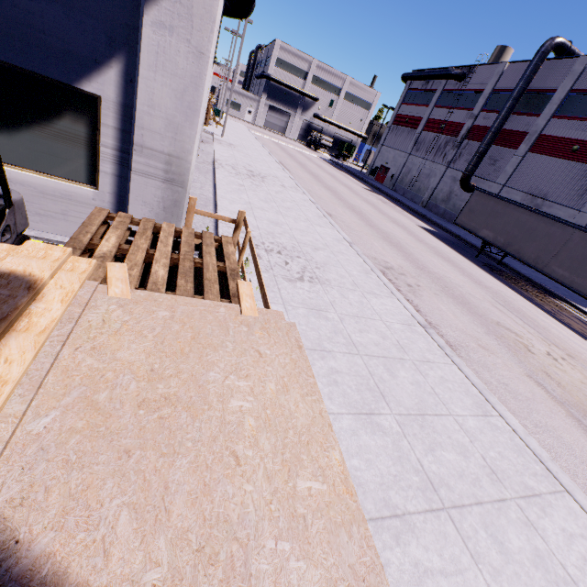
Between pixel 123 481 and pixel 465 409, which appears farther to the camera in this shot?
pixel 465 409

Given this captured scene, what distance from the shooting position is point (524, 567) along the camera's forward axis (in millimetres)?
3203

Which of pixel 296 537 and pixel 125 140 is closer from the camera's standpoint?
pixel 296 537

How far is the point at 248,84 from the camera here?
77.0m

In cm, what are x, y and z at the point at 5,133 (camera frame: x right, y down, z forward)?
(-448, -249, 457)

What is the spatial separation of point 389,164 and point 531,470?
46.2 m

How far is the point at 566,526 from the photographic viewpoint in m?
3.84

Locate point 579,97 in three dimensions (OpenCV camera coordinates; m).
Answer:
(22.25, -15.25, 22.86)

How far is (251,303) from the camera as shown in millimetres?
2641

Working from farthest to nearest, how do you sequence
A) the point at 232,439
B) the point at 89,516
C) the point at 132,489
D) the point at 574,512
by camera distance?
1. the point at 574,512
2. the point at 232,439
3. the point at 132,489
4. the point at 89,516

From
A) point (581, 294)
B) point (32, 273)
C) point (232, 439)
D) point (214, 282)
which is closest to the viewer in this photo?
point (232, 439)

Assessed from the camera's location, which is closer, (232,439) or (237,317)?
(232,439)

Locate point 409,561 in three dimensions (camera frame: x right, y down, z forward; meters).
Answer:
(1.13, 2.61, 2.86)

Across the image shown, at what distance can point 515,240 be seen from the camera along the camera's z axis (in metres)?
17.9

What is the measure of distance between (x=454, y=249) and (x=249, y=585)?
22681mm

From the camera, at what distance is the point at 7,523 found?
0.99 m

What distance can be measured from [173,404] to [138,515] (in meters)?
0.50

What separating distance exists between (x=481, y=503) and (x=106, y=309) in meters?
4.72

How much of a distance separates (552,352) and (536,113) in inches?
1047

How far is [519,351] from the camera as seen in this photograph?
353 inches

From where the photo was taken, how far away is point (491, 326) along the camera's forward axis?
999 centimetres

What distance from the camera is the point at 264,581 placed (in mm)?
1094

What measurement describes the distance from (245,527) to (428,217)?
3165 cm
